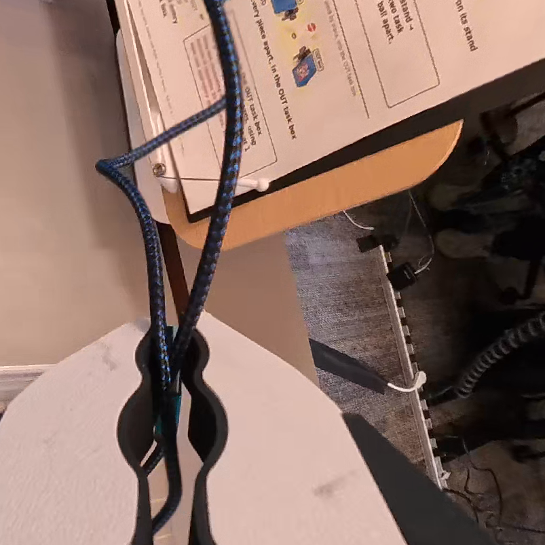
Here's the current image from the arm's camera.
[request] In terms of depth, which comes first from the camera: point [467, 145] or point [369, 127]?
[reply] point [369, 127]
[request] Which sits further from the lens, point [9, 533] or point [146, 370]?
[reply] point [146, 370]
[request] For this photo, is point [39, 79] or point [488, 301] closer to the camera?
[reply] point [39, 79]
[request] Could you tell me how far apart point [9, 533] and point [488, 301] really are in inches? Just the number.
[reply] 95.1
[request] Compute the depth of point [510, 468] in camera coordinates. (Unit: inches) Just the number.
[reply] 84.1
